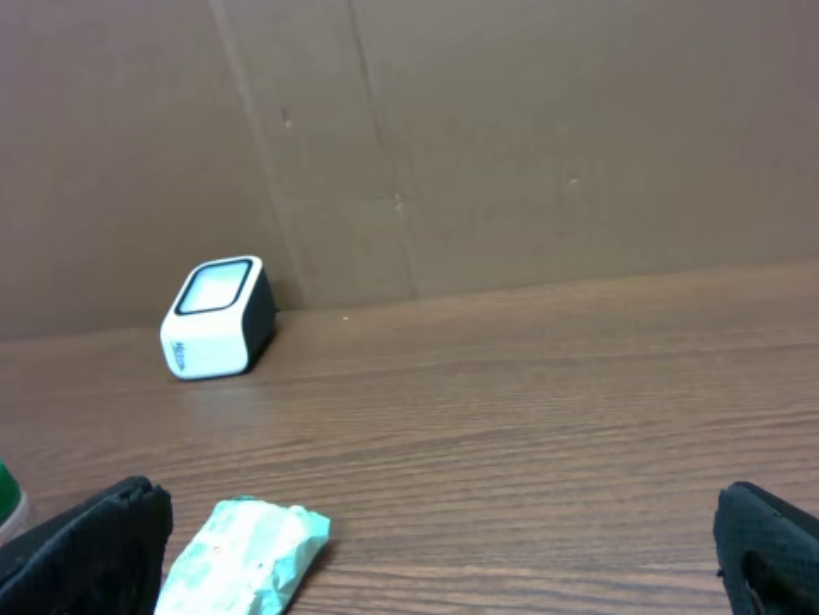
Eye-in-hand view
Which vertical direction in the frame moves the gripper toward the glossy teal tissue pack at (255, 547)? down
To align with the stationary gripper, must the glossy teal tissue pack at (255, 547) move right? Yes
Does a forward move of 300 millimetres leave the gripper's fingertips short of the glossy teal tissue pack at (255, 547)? No
